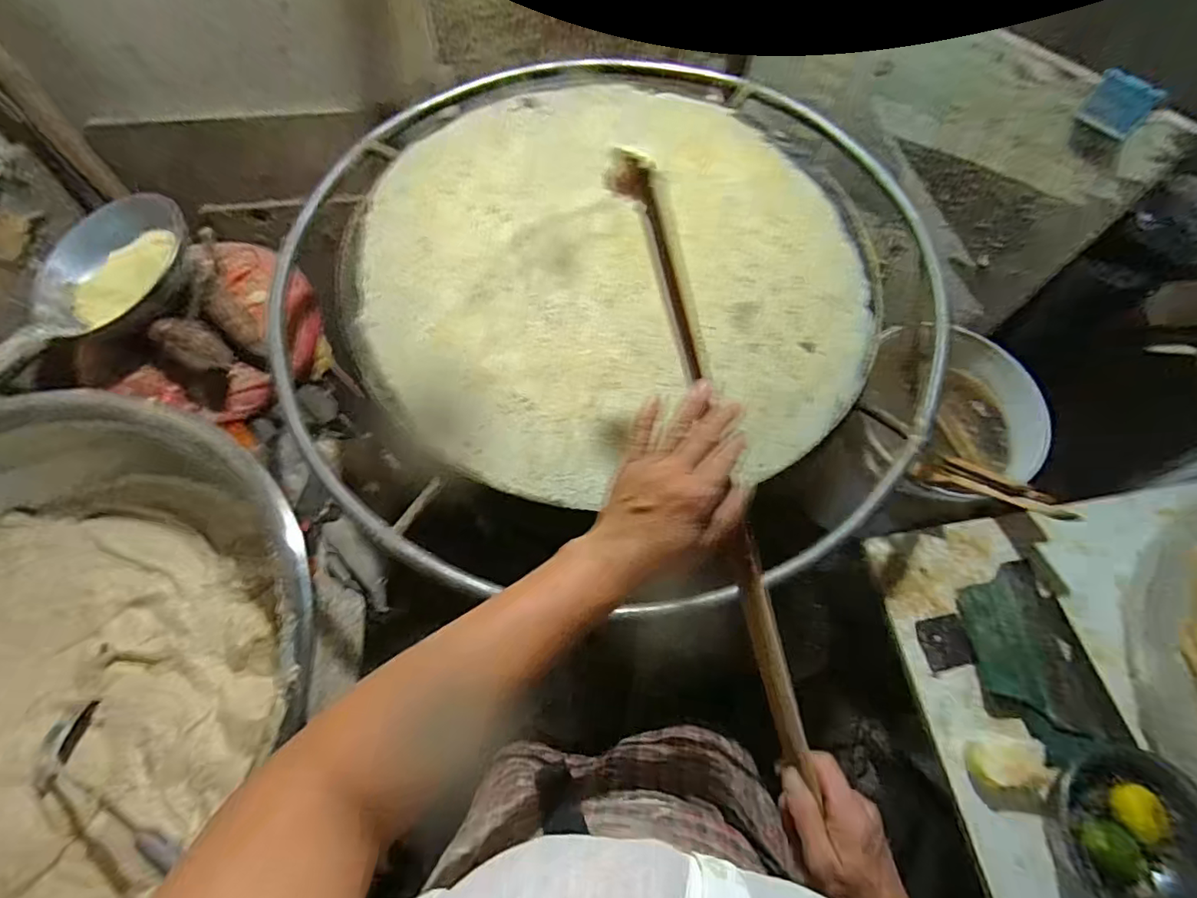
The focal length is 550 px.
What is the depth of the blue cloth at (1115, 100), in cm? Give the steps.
Endpoints: (1141, 78), (1101, 134)
Physical span ≈ 8.6 cm
Apparent span = √((1141 - 1101)² + (134 - 78)²) = 69 px
Depth = focal length × physical span / apparent span = 550 × 8.6 / 69 = 68.6 cm
